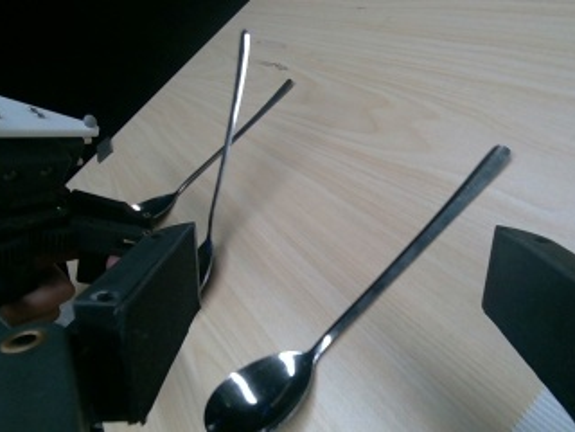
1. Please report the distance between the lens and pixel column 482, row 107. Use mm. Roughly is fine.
205 mm
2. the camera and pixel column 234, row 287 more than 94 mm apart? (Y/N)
Y
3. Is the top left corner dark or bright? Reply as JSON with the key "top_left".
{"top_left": "dark"}
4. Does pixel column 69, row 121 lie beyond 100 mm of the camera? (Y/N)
Y
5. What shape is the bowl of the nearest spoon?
Oval
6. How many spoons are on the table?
Three spoons
